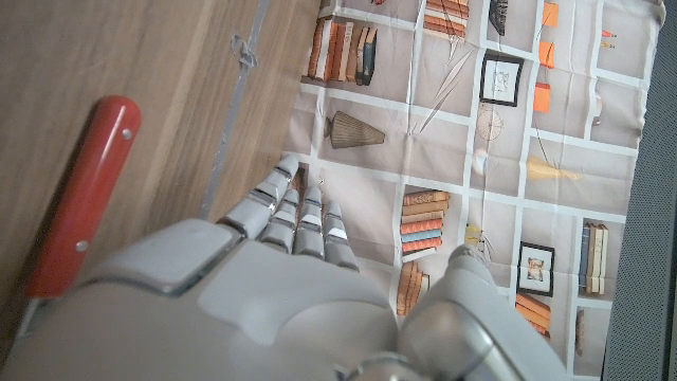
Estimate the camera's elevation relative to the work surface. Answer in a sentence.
The camera is at 109 mm.
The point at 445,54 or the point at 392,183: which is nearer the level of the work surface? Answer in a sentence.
The point at 392,183 is lower.
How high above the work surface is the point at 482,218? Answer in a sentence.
Its height is 477 mm.
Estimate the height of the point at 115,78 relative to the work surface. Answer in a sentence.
Its height is 0 mm.
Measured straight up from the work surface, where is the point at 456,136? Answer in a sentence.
It's 372 mm up.
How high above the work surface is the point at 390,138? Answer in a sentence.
Its height is 223 mm.
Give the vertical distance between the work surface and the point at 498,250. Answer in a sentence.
It's 533 mm up.
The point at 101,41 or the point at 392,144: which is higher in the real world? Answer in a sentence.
It's the point at 392,144.
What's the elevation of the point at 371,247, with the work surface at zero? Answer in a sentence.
Its height is 234 mm.
